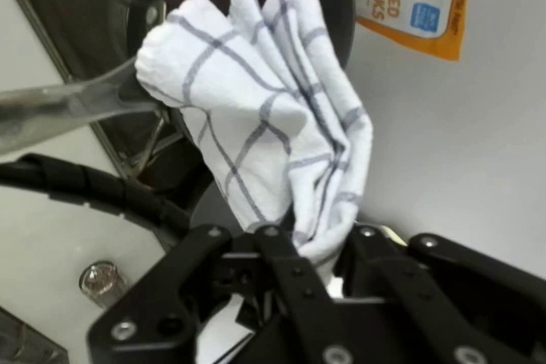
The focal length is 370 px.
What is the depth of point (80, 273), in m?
0.41
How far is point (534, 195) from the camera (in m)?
0.37
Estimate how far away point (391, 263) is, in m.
0.10
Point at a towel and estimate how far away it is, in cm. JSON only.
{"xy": [296, 140], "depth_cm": 15.3}
